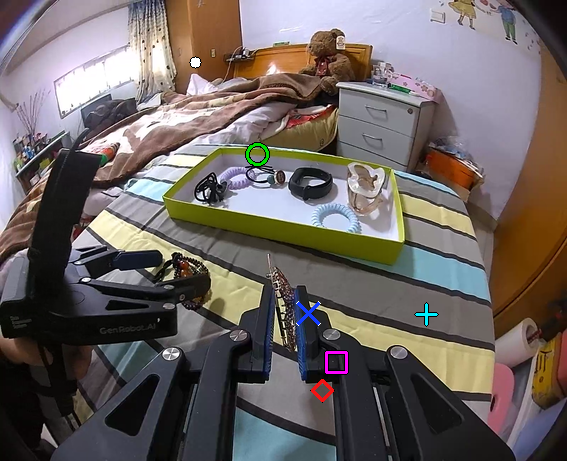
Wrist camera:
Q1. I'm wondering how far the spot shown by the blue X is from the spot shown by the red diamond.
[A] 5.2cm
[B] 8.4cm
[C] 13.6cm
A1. B

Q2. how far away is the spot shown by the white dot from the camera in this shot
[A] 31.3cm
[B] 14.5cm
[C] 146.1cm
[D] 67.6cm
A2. C

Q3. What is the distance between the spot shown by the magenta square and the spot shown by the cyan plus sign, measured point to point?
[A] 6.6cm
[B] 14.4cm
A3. B

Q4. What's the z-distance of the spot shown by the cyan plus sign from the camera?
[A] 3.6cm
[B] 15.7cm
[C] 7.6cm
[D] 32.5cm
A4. B

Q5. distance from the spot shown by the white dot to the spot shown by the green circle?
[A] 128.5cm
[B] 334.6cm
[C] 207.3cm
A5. C

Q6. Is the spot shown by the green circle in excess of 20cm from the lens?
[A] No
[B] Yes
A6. B

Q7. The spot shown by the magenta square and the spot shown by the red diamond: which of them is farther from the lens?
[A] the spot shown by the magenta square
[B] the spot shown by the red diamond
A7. B

